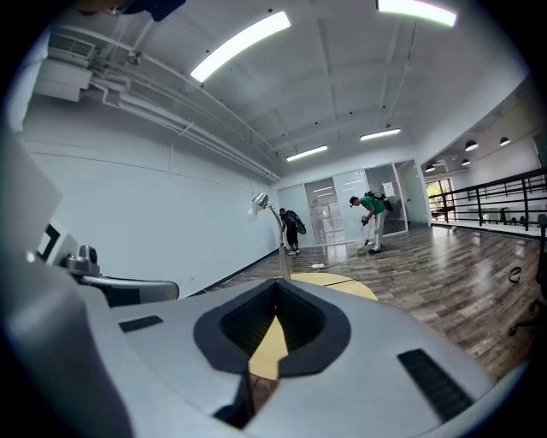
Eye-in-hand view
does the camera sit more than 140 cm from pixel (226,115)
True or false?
true
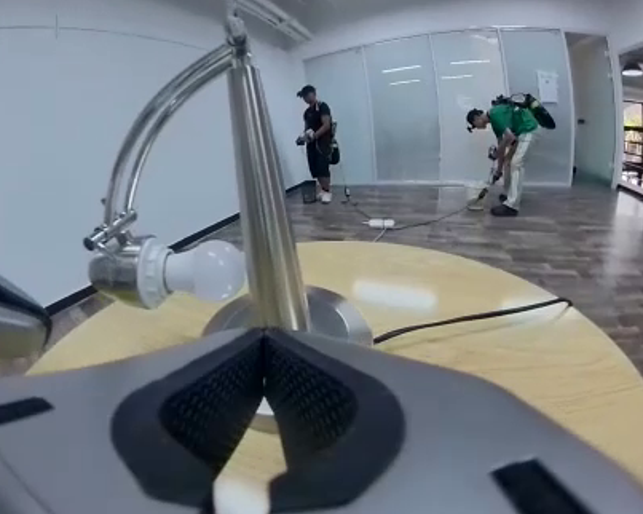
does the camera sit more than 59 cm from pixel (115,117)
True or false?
true
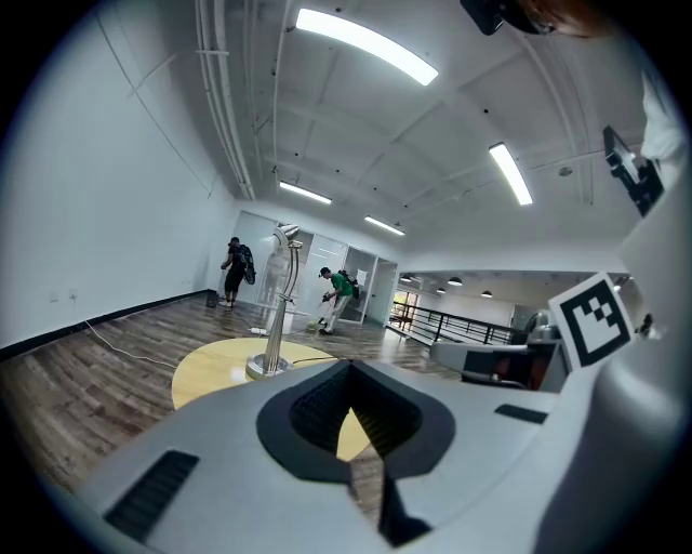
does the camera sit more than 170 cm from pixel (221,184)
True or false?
true
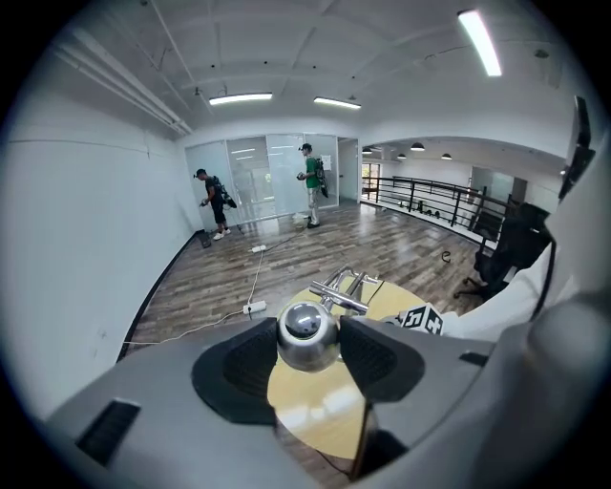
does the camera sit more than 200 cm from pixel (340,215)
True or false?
true
